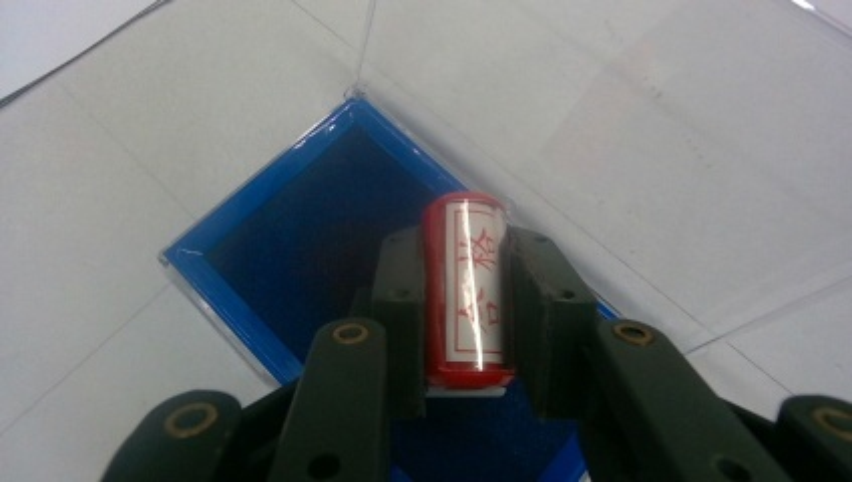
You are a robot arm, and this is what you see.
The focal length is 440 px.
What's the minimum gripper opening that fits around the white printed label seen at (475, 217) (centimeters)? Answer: Close to 1.2 centimeters.
